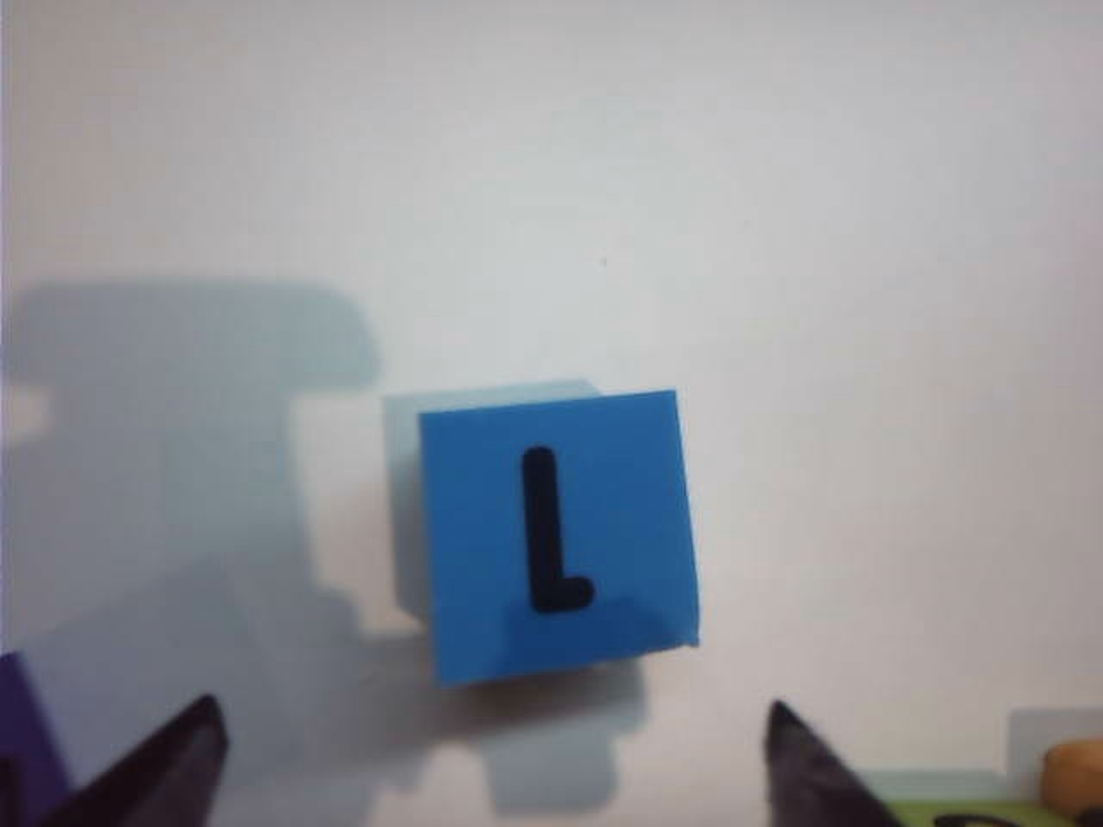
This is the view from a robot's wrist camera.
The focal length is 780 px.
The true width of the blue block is 0.049 metres.
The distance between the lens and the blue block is 0.145 metres.
